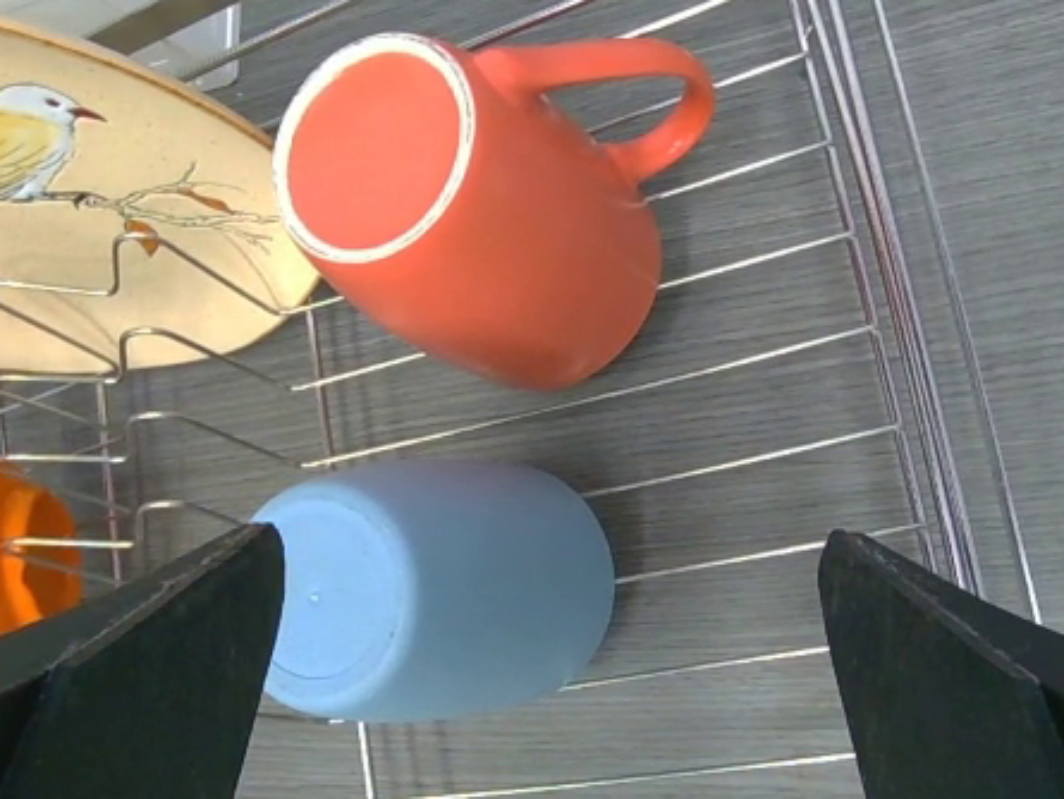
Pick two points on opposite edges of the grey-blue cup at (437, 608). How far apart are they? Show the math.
True size ≈ 6.3 cm
Edge pixels: (430, 461), (444, 719)
Size in pixels = √((444 - 430)² + (719 - 461)²) = 258 px
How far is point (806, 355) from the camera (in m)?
0.304
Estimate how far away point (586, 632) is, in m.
0.275
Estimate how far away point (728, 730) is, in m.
0.301
